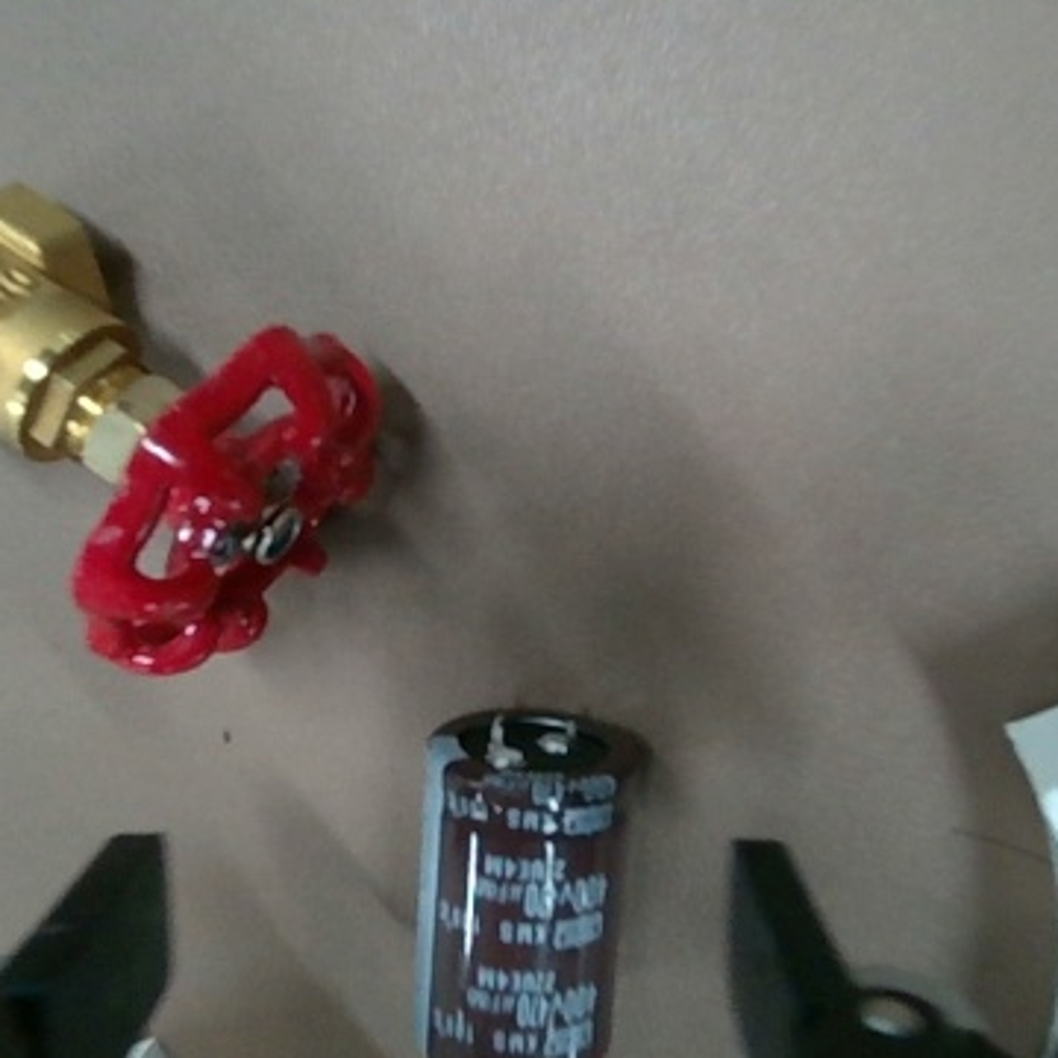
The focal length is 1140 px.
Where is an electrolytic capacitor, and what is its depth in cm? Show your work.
Position in the image: (515, 891)
Opposite edges: (422, 890), (615, 913)
Apparent size = sqrt((615 - 422)^2 + (913 - 890)^2) = 194 px
True size: about 2.7 cm
Distance = focal length * true size / apparent size = 1140 * 2.7 / 194 = 15.9 cm
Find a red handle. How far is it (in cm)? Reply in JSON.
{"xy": [121, 580], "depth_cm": 13.3}
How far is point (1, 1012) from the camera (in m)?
0.111
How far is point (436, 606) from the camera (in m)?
0.178
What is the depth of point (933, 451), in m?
0.161
